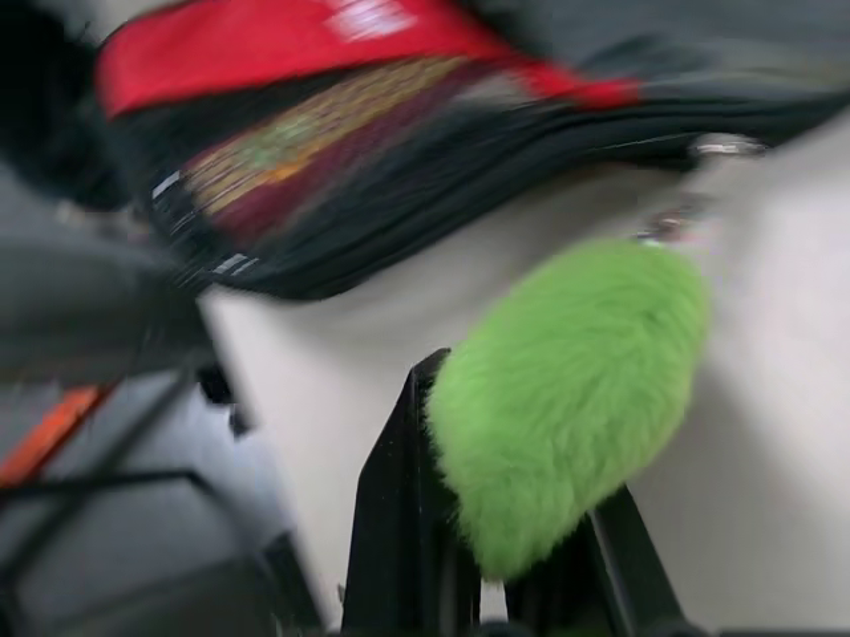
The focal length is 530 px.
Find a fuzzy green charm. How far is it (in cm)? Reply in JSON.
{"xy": [562, 394], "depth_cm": 5.9}
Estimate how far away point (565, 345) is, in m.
0.062
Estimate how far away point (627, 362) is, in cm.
6.0
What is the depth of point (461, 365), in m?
0.069
